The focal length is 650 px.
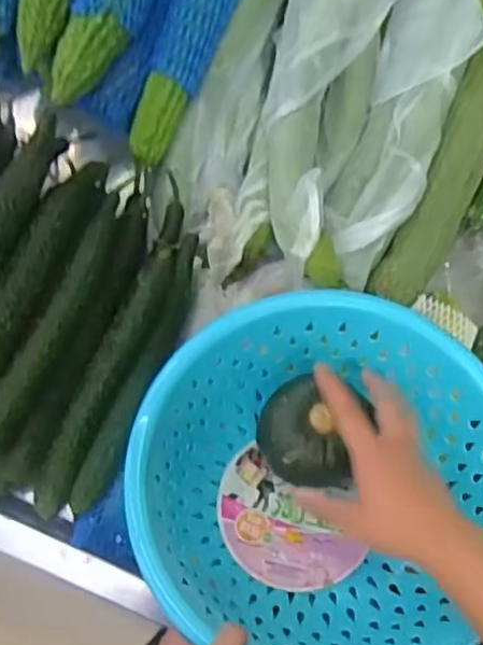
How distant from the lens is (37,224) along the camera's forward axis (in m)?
0.618

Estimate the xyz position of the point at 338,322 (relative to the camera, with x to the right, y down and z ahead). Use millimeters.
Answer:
(85, 2, 579)

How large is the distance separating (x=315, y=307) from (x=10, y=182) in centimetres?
29.2

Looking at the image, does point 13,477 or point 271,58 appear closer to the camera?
point 13,477

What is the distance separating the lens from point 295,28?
0.681m

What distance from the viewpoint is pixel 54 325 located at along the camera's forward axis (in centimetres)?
61.1

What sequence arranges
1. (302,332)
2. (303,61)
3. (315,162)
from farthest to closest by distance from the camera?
(315,162) → (303,61) → (302,332)

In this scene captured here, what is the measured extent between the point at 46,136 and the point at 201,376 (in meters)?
0.269

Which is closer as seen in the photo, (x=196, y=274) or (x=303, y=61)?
(x=303, y=61)

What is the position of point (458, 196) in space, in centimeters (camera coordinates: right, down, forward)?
(21.9, -12.3, 68.2)

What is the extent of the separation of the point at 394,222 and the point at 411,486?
0.300 metres

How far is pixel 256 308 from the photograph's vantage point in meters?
0.562

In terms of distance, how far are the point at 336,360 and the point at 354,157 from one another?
0.227 m

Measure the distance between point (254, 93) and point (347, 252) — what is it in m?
0.206

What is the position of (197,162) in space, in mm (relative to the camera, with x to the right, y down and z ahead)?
(-46, -164, 715)

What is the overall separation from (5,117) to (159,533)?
439mm

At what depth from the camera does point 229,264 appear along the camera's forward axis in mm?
670

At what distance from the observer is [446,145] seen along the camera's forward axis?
679 mm

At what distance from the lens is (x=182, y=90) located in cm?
68.4

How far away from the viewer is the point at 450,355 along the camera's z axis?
0.547 m

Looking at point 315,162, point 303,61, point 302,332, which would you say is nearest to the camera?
point 302,332

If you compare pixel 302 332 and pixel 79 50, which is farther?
pixel 79 50

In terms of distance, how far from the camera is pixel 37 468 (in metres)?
0.622
